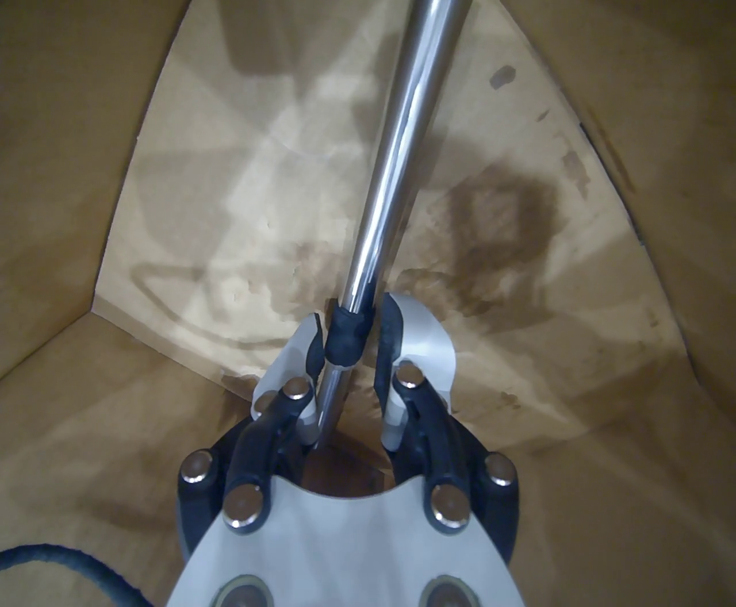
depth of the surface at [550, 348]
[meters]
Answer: 0.141 m from the camera.
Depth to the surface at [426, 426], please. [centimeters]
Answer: Somewhere near 7.2 cm.
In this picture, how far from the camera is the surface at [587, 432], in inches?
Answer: Roughly 7.1 in.
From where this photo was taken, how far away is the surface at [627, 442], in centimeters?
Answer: 16.6 cm from the camera.
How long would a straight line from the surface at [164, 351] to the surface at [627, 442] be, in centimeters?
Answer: Best guess: 29.3 cm.
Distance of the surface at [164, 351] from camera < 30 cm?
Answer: Yes
